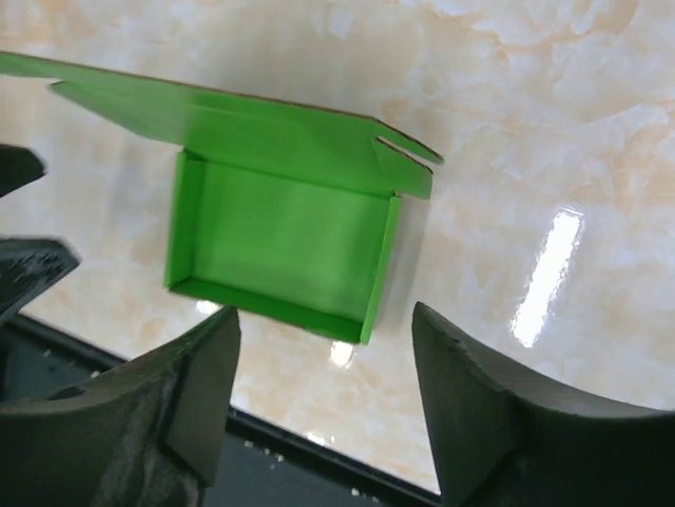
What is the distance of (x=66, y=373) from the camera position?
30.5 centimetres

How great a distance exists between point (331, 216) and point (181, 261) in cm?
9.7

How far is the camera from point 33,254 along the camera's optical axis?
14.4 cm

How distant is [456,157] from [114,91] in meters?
0.161

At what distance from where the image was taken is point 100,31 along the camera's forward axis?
0.257 m

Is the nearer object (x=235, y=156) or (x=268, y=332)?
(x=235, y=156)

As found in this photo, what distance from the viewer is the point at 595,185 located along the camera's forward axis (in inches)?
8.11

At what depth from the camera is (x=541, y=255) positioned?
0.217 meters

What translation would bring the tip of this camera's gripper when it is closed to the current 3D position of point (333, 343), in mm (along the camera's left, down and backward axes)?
(-1, 33, -104)

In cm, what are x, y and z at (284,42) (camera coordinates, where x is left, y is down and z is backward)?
(3.0, -12.1, -23.2)

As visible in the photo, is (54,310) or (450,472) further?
(54,310)

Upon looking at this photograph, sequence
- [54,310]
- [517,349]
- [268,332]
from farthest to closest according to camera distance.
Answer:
1. [54,310]
2. [268,332]
3. [517,349]

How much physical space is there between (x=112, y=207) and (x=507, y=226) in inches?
9.80

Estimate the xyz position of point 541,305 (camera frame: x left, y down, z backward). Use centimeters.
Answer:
(-11.0, 2.6, -22.1)

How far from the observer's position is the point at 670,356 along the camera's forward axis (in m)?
0.210

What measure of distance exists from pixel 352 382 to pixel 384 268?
0.079 m

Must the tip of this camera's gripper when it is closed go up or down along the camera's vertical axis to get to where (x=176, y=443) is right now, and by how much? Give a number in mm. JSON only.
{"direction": "down", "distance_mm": 19}

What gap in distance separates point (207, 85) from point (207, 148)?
52mm

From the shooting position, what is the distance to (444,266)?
0.230 m

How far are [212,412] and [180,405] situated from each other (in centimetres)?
2.6

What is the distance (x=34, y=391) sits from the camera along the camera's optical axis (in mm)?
315

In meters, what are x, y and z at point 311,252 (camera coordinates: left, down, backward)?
(0.015, -0.002, -0.245)

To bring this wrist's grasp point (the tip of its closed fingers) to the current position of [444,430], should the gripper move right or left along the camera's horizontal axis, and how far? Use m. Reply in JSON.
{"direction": "right", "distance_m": 0.032}

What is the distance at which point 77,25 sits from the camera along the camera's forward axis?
10.26 inches

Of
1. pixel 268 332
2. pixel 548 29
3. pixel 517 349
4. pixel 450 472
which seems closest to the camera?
pixel 450 472

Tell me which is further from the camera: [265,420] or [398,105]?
[265,420]

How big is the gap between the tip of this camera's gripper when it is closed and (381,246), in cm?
9.4
